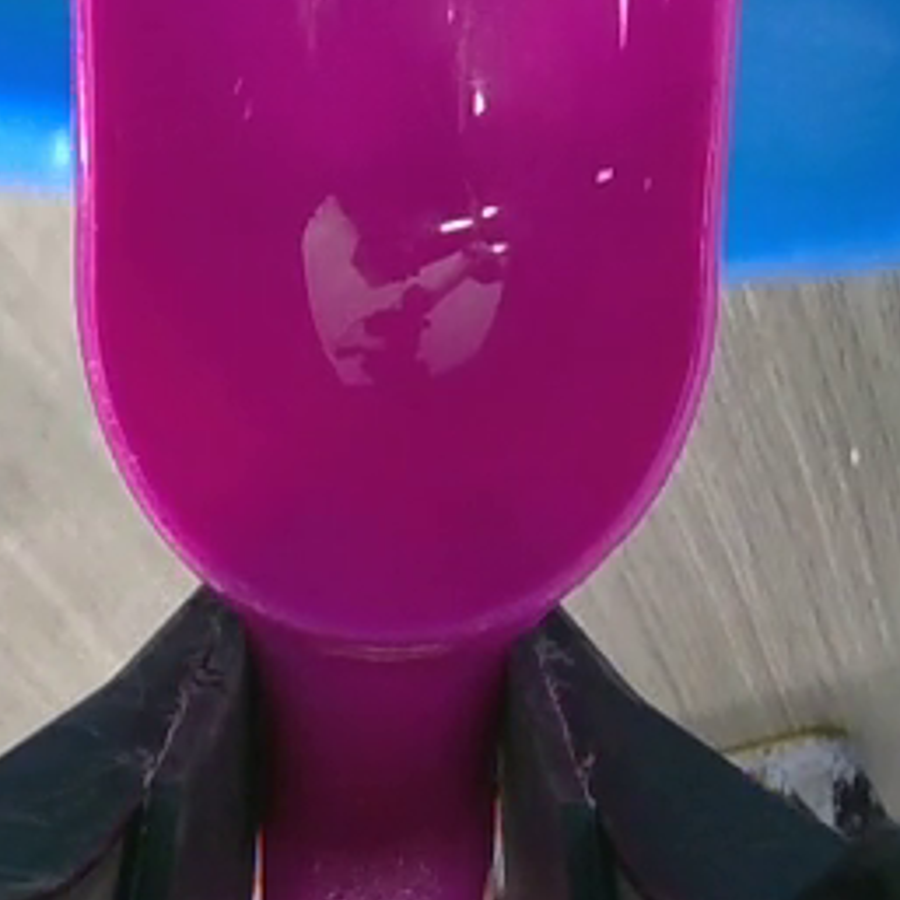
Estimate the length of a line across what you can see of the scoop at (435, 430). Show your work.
Actual span ≈ 4.9 cm
Endpoints: (106, 430), (681, 430)
Span in the image = 681 - 106 = 575 px
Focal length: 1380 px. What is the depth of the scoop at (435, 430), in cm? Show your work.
Depth = focal length × actual span / span in the image = 1380 × 4.9 / 575 = 11.8 cm
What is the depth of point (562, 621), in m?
0.122
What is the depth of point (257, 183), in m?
0.117
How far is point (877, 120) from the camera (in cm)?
14.6
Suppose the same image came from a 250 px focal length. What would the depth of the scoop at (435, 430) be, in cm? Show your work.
Depth = focal length × actual span / span in the image = 250 × 4.9 / 575 = 2.1 cm
